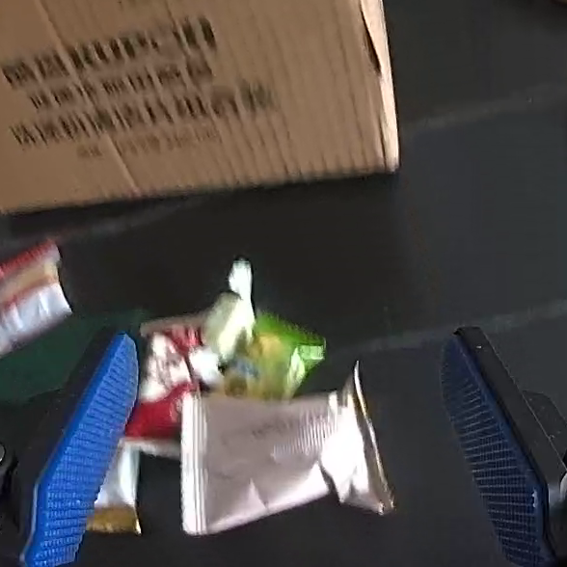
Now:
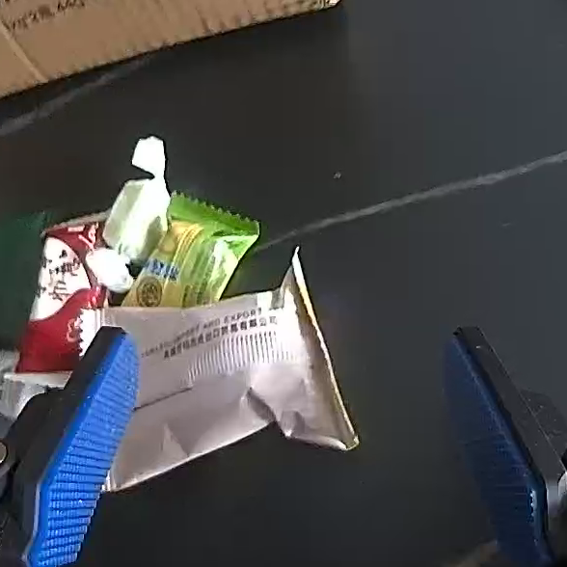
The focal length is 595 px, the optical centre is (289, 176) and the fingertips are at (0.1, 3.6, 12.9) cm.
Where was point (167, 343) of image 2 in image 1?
[254, 426]
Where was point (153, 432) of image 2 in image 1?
[241, 489]
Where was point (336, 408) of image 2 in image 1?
[379, 481]
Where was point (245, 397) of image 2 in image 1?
[315, 469]
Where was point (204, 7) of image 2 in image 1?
[289, 160]
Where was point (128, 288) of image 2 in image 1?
[218, 381]
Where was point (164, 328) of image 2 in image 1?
[250, 414]
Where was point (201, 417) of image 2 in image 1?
[279, 480]
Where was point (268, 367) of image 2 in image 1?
[332, 448]
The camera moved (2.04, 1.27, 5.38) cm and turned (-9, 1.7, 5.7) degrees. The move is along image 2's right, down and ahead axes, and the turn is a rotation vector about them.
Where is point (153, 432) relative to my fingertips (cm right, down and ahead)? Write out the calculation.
Same point in image 1: (241, 489)
Lens distortion: too large to triangulate
Depth by eye ~ 12.9 cm
Right of the camera ~ -3.2 cm
Down from the camera ~ 6.1 cm
Offset = (right, down, depth) - fingertips = (-3.2, 6.1, 12.9) - (0.1, 3.6, 12.9) = (-3.3, 2.5, 0.0) cm
Between the fingers? no
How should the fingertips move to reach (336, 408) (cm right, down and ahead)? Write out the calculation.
Same point in image 1: (379, 481)
Lens distortion: too large to triangulate
Depth by eye ~ 12.4 cm
Right of the camera ~ 1.0 cm
Down from the camera ~ 5.1 cm
Offset = (right, down, depth) - fingertips = (1.0, 5.1, 12.4) - (0.1, 3.6, 12.9) = (0.9, 1.5, -0.5) cm
Between the fingers? maybe
